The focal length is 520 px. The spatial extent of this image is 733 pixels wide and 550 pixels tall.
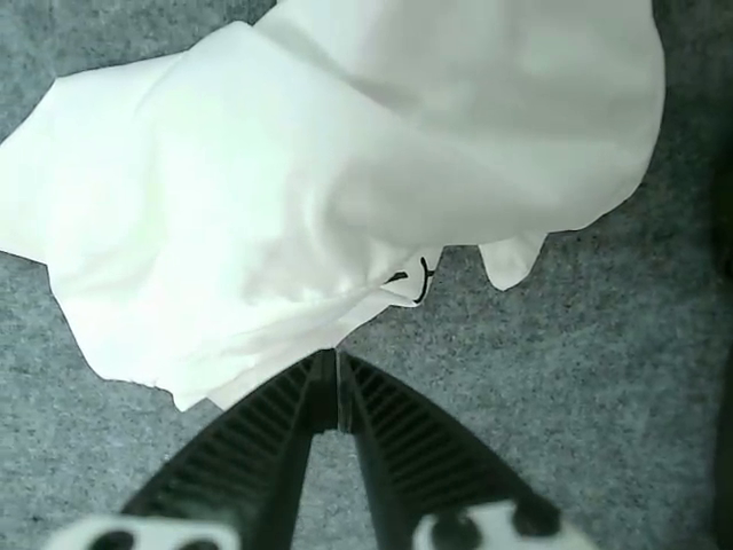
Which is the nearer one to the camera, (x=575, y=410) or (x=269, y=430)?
(x=269, y=430)

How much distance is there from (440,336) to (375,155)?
0.094 m

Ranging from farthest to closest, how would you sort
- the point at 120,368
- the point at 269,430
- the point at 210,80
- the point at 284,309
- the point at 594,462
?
the point at 594,462
the point at 120,368
the point at 284,309
the point at 210,80
the point at 269,430

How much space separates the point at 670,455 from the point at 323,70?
8.07 inches

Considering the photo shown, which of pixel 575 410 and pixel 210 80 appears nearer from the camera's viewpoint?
pixel 210 80

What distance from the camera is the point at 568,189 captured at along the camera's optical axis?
0.154 meters

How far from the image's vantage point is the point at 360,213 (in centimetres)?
14.4

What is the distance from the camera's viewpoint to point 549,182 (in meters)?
0.151

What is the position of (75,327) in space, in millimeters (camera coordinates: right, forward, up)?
(-110, 198, -19)

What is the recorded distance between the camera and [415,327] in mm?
208

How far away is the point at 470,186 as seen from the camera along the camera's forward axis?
145mm

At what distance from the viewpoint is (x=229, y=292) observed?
16.5 cm

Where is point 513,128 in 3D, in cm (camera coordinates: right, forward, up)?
(4.3, 14.9, 4.2)

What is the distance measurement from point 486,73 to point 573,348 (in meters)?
0.116

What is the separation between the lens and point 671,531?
0.226 metres

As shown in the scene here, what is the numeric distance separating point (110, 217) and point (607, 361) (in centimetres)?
19.3

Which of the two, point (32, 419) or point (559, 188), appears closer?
point (559, 188)

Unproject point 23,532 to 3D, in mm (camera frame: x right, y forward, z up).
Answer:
(-170, 255, -127)

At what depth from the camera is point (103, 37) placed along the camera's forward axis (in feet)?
0.600

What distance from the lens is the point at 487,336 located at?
20.6 cm

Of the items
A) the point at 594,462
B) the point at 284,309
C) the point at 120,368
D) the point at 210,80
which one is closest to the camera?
the point at 210,80

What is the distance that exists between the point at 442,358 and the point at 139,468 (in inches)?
5.86

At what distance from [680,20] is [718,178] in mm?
55
